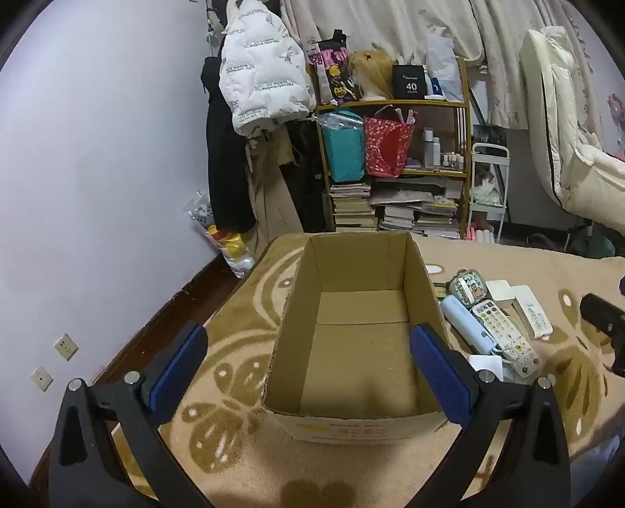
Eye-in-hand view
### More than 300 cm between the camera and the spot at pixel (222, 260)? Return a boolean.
false

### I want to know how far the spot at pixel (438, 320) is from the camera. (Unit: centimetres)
18.6 cm

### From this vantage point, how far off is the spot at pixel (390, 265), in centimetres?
34.4 cm

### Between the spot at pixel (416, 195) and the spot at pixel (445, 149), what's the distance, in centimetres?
33.1 cm

